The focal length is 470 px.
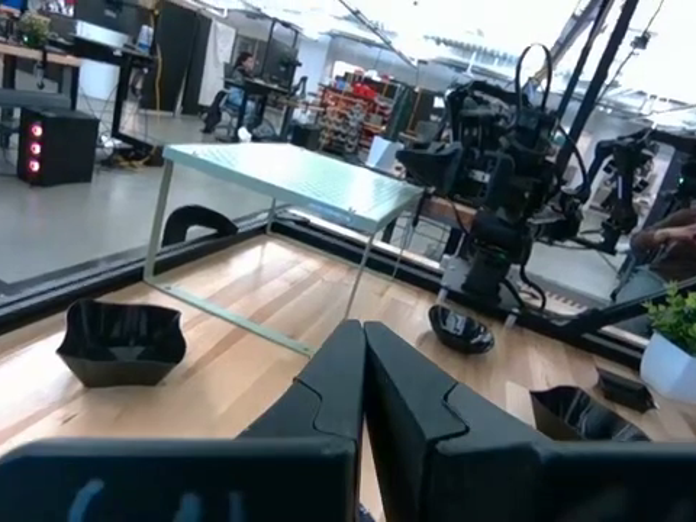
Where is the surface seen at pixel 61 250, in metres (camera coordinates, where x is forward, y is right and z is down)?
(2.392, -1.511, -0.057)

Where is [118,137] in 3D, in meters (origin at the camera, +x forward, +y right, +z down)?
(4.133, -2.077, -1.118)

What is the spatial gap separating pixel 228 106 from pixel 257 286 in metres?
4.07

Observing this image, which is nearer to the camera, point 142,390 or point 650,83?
point 142,390

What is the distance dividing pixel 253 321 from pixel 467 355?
26.5cm

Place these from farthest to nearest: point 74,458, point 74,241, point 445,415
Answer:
point 74,241 > point 445,415 > point 74,458

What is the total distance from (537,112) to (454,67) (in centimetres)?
383.3

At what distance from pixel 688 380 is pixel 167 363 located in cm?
63.7

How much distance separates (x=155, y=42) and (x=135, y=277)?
13.301ft

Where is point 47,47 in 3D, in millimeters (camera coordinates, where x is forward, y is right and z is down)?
(3127, -2080, -1478)

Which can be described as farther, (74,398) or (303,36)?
(303,36)

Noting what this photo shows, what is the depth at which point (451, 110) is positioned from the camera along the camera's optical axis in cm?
64.1

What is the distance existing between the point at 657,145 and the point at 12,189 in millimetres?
3532

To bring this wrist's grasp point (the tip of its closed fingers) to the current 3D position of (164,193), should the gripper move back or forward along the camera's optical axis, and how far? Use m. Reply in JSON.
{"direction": "forward", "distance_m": 0.378}

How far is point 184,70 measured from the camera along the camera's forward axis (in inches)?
163.59

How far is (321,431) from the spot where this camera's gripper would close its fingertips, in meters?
0.05

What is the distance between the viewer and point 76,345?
347 mm

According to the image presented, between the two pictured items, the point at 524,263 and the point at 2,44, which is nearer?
the point at 524,263

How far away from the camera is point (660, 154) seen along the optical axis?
68.34 inches

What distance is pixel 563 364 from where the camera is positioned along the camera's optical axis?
644 millimetres

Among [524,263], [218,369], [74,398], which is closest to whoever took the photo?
[74,398]

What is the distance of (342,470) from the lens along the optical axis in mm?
35

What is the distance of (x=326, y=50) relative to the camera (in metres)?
4.28

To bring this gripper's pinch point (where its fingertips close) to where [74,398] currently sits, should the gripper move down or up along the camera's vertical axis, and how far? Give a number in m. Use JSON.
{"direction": "down", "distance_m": 0.077}

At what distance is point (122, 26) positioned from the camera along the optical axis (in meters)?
3.68

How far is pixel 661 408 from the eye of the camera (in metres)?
0.61

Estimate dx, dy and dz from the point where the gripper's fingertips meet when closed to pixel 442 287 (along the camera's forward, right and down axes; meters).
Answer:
(0.640, 0.144, 0.023)
